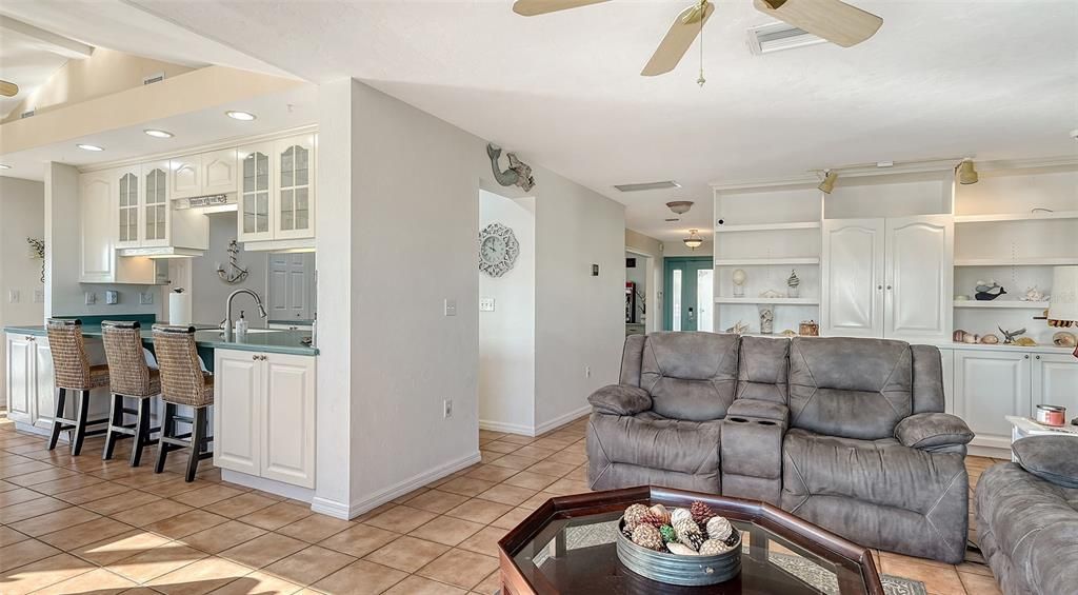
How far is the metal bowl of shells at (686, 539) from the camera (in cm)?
158.9
